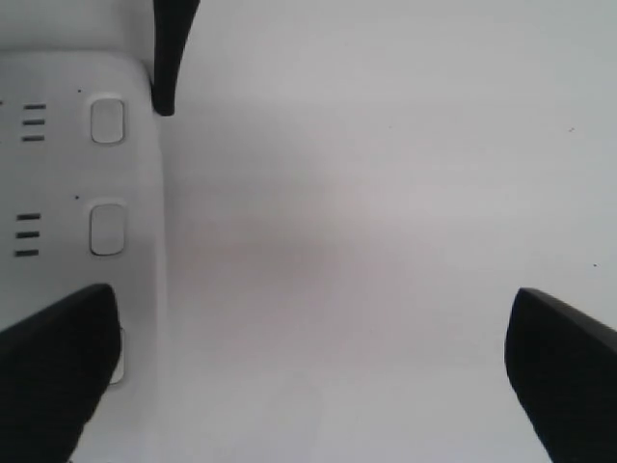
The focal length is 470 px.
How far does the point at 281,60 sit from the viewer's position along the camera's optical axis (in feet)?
0.744

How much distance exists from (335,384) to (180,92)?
5.60 inches

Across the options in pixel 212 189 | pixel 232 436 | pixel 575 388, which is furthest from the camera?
pixel 212 189

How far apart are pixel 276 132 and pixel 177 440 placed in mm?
131

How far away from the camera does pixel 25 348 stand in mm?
85

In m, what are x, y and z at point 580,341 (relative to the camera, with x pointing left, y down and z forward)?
(-0.053, 0.025, 0.093)

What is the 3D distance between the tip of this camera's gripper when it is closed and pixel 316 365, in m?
0.076

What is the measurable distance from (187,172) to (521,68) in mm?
176

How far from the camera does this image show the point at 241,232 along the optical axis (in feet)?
0.660

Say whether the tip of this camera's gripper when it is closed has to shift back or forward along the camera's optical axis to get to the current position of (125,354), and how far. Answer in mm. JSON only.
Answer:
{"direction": "forward", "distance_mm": 35}

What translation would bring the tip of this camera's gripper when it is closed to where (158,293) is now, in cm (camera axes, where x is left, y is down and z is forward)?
(5.4, -0.4, 4.9)

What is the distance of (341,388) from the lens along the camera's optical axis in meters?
0.190

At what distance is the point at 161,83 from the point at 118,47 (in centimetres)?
5.4

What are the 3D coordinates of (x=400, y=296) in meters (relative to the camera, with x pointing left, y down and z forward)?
(-0.040, 0.037, 0.204)

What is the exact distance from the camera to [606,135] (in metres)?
0.244

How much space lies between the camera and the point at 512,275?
0.704 ft

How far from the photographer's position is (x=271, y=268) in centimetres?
19.9

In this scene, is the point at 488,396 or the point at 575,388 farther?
the point at 488,396

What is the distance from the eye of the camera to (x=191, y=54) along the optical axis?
220 millimetres

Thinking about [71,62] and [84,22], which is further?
[84,22]

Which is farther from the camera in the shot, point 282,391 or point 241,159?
point 241,159

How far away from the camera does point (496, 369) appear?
7.92 inches

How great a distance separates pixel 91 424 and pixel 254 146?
123 millimetres

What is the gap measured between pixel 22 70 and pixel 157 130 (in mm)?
51

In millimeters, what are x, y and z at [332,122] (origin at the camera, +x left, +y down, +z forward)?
(-12, -41, 222)

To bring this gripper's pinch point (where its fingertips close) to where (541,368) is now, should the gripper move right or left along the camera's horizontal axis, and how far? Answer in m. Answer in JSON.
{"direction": "right", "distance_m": 0.050}

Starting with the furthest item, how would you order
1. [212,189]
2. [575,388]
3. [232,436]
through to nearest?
[212,189] > [232,436] > [575,388]
